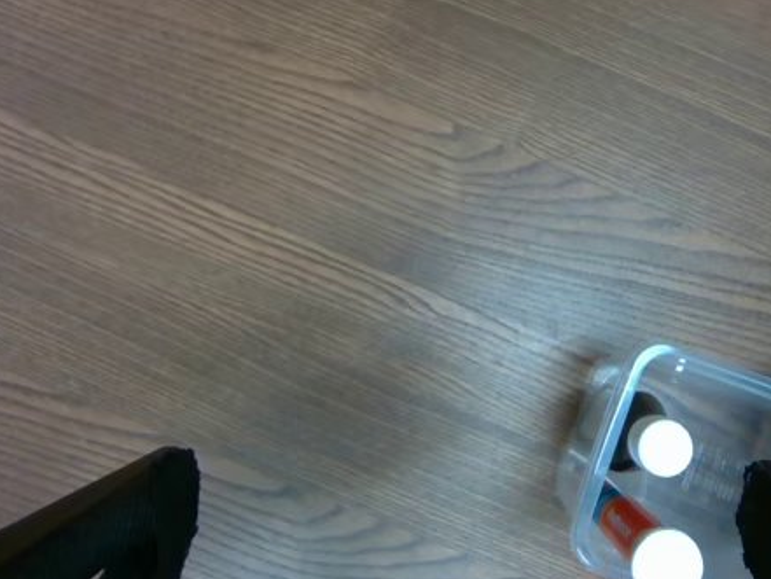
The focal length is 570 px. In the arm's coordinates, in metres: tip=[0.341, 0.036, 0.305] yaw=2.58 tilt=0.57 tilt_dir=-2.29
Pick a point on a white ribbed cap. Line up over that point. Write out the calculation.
White ribbed cap: at (668, 555)
Going straight down, the gripper lands at: (421, 372)
Error right in the picture ≈ 0.116 m
Error up in the picture ≈ -0.078 m
Picture right, in the arm's axes = (cos(yaw), sin(yaw)) = (cos(2.58), sin(2.58)) = (-0.846, 0.533)
Picture up, in the arm's axes = (-sin(yaw), cos(yaw)) = (-0.533, -0.846)
Move = error right · picture right + error up · picture up = 0.116 · (-0.846, 0.533) + (-0.078) · (-0.533, -0.846) = (-0.057, 0.128) m
New position = tip + move = (0.341, 0.036) + (-0.057, 0.128) = (0.284, 0.164) m
Length of the move = √((-0.057)² + 0.128²) = 0.140 m
Lined up before the move (within 0.02 m)? 0.140 ≥ 0.02, so no
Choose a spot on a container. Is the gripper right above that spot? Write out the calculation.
Container: at (754, 418)
Going straight down, the gripper lands at: (421, 372)
Error right in the picture ≈ 0.249 m
Error up in the picture ≈ -0.033 m
Picture right, in the arm's axes = (cos(yaw), sin(yaw)) = (cos(2.58), sin(2.58)) = (-0.846, 0.533)
Picture up, in the arm's axes = (-sin(yaw), cos(yaw)) = (-0.533, -0.846)
Move = error right · picture right + error up · picture up = 0.249 · (-0.846, 0.533) + (-0.033) · (-0.533, -0.846) = (-0.193, 0.161) m
New position = tip + move = (0.341, 0.036) + (-0.193, 0.161) = (0.148, 0.197) m
Length of the move = √((-0.193)² + 0.161²) = 0.251 m
Lined up (within 0.02 m)? 0.251 ≥ 0.02, so no
